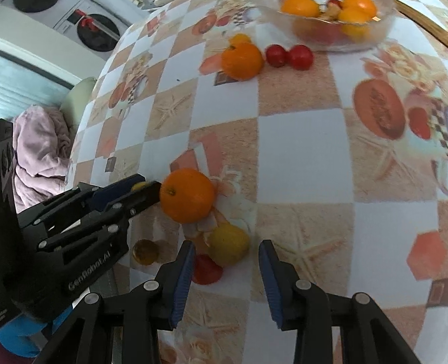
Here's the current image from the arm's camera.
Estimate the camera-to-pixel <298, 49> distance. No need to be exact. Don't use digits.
five inches
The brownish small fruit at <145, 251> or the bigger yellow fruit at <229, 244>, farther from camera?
the brownish small fruit
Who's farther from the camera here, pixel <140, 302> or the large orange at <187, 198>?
the large orange at <187, 198>
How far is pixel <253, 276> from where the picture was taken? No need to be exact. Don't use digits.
five inches
